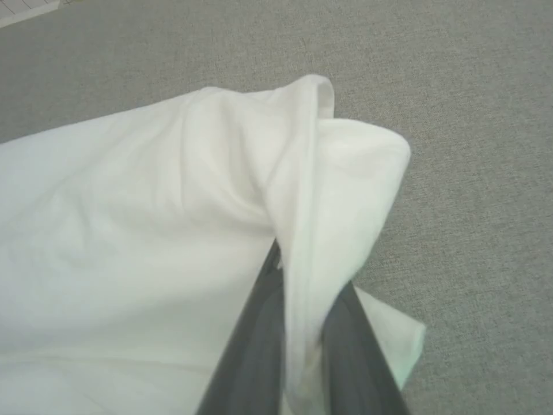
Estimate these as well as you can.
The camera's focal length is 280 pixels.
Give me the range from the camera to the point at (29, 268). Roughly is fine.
about 15 cm
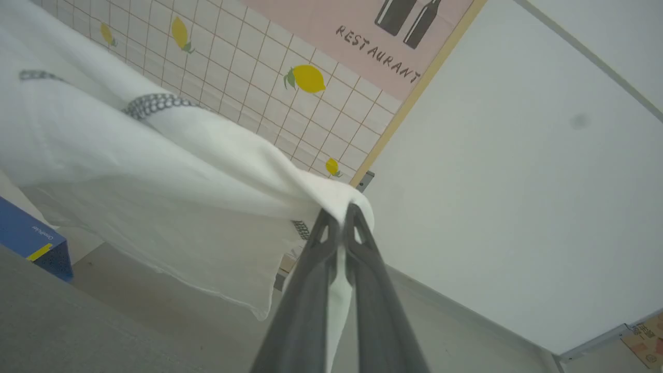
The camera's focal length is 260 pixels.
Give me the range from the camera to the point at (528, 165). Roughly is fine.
about 65 cm
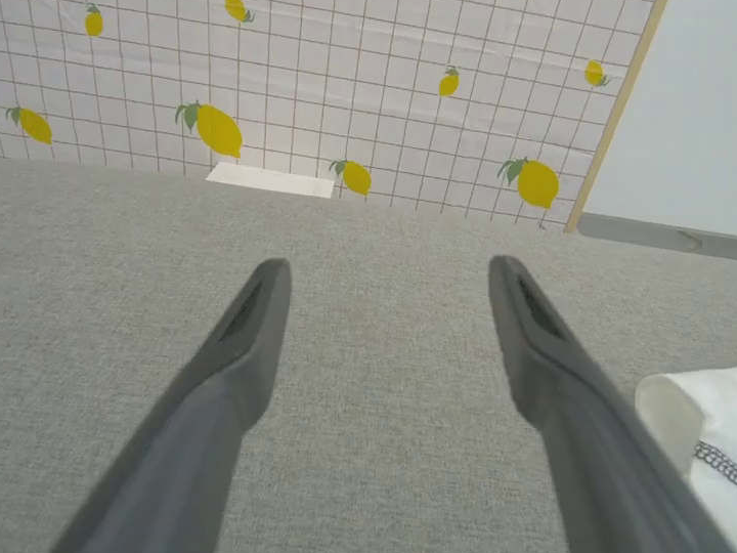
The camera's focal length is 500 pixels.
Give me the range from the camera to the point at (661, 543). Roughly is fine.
about 7 cm
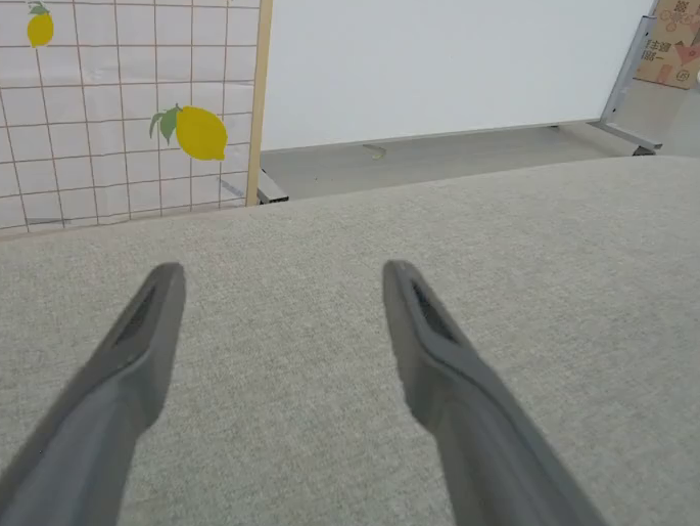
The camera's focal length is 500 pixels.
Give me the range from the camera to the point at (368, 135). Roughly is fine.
about 113 cm
